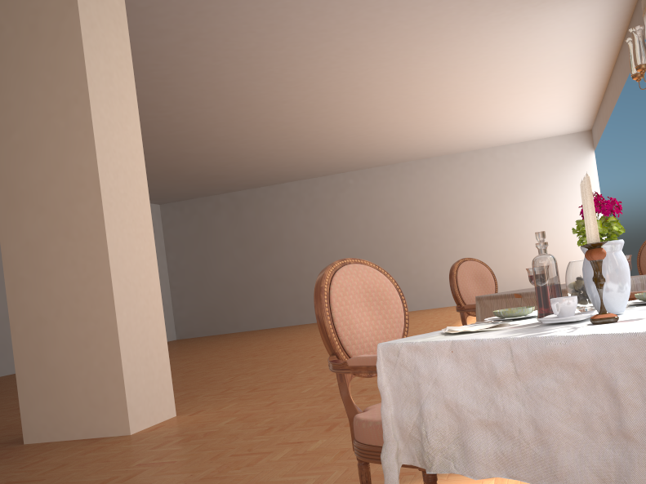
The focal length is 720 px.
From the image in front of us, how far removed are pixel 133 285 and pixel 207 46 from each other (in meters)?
4.50

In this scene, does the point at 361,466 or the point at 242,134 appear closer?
the point at 361,466

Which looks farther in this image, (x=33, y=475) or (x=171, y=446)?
(x=171, y=446)

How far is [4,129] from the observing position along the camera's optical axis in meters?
5.53

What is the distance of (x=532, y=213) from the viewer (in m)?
18.5

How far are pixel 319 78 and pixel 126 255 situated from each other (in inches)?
245

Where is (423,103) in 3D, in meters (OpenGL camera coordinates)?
(1.84, 2.53, -13.23)

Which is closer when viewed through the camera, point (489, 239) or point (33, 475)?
point (33, 475)

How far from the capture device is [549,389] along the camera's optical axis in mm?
1427

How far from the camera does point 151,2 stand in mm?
7620

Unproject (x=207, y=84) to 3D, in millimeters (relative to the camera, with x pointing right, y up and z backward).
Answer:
(-1648, 2261, -10589)

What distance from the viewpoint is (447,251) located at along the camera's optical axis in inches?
751

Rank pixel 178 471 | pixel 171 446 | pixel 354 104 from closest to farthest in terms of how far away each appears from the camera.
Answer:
pixel 178 471 → pixel 171 446 → pixel 354 104

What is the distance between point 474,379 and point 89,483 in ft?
9.33

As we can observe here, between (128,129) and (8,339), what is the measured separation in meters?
10.8

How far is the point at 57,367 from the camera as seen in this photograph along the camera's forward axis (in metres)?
5.35

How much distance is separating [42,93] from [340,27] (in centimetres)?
442

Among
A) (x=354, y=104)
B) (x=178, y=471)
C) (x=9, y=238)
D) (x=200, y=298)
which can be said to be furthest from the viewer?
(x=200, y=298)

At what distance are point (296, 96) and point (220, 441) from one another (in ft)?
26.9

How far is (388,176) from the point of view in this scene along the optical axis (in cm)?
1962

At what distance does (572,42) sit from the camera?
10.7 metres

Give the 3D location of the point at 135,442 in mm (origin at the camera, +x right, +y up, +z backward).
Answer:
(-1239, -1328, -4814)

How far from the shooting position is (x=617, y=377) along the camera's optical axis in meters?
1.31
